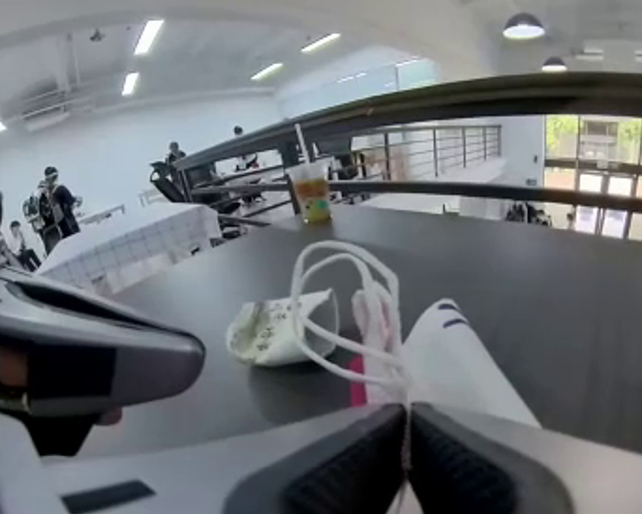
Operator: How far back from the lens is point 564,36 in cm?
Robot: Close to 359.3 cm.
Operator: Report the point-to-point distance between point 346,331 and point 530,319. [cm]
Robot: It comes to 17.2 cm.
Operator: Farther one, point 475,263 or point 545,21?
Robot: I think point 545,21.
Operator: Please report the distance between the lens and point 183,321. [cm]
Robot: Depth: 34.4 cm.
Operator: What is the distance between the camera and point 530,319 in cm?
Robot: Around 20.1 cm.
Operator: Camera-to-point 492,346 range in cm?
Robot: Maybe 18.9 cm.
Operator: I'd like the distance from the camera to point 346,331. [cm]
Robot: Roughly 26.8 cm from the viewpoint.
